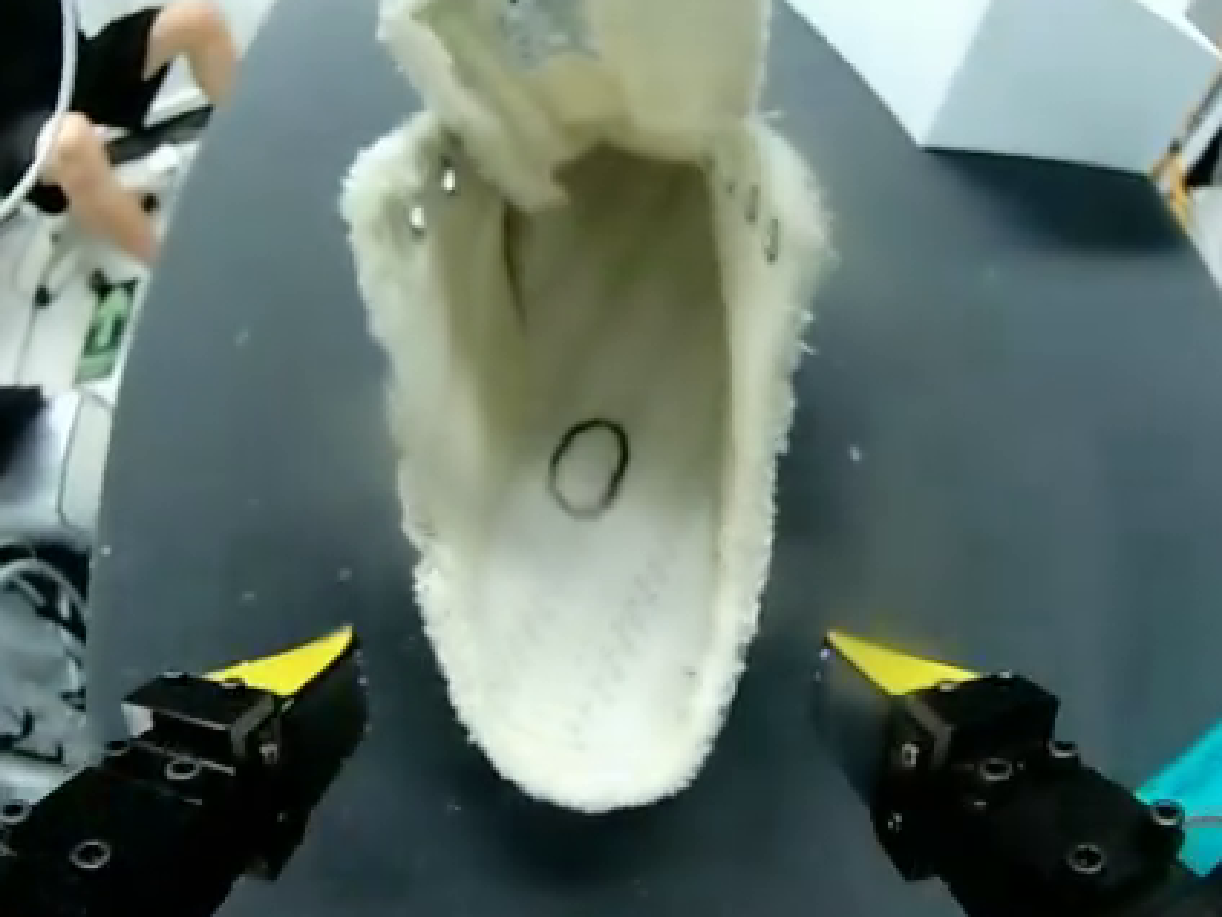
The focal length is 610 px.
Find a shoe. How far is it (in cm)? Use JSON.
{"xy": [580, 410], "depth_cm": 18.5}
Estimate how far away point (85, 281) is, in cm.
114.9
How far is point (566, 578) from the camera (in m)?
0.158
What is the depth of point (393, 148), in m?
0.110
